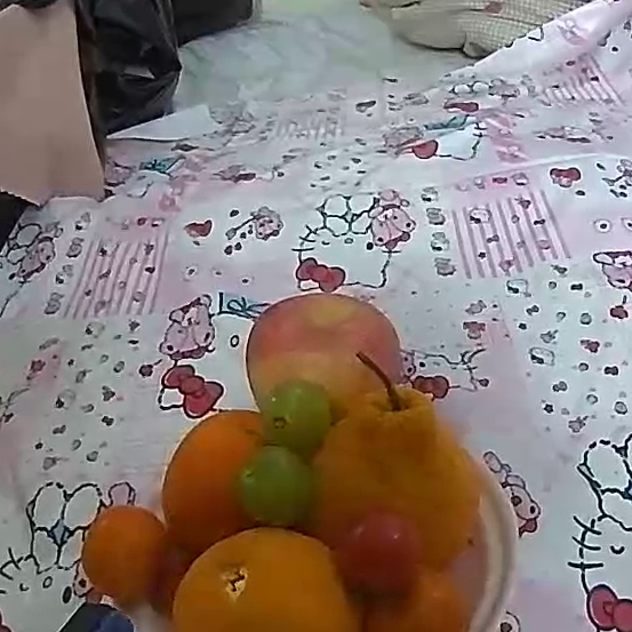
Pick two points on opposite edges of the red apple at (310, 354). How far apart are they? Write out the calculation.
True size ~ 7.8 cm
Opposite edges: (245, 357), (400, 351)
Apparent size = sqrt((400 - 245)**2 + (357 - 351)**2) = 155 px
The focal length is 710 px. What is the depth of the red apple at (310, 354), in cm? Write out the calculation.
Depth = focal length * true size / apparent size = 710 * 7.8 / 155 = 35.7 cm
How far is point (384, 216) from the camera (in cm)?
59.2
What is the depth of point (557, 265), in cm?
51.0
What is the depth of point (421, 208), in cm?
59.7
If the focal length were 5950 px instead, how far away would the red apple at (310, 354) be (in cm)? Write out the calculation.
Depth = focal length * true size / apparent size = 5950 * 7.8 / 155 = 299.4 cm
